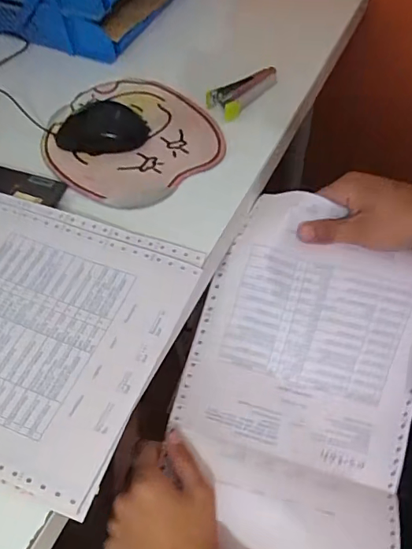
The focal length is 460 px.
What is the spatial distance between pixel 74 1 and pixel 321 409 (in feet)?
1.88

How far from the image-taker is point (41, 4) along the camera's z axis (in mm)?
667

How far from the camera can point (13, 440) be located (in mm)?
336

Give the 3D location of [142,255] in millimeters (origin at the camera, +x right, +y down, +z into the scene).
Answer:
(-62, -13, 450)

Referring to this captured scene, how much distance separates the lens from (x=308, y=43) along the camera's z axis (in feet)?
3.04

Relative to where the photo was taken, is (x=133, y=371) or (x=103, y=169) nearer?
(x=133, y=371)

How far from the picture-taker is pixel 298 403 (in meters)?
0.47

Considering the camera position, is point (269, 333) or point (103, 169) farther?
point (103, 169)

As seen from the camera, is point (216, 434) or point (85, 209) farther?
point (85, 209)

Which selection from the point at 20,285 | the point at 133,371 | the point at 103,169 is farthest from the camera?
the point at 103,169

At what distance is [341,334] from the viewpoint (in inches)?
18.75

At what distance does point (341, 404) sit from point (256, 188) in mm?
251

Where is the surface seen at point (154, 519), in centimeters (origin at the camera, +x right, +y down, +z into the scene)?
(-4.4, 20.9, 35.4)

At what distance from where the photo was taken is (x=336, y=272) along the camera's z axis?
1.600 feet

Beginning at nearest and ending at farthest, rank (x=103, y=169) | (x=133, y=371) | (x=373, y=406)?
(x=133, y=371)
(x=373, y=406)
(x=103, y=169)

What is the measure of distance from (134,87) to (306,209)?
0.946 feet

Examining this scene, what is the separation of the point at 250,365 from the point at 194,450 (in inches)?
4.48

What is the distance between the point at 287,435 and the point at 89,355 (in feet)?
0.73

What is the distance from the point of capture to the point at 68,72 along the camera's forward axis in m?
0.70

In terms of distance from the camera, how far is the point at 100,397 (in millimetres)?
359

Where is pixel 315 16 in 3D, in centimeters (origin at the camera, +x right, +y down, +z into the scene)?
(18.1, -41.3, 87.1)

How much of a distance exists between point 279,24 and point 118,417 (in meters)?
0.77

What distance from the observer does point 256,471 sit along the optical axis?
0.42m
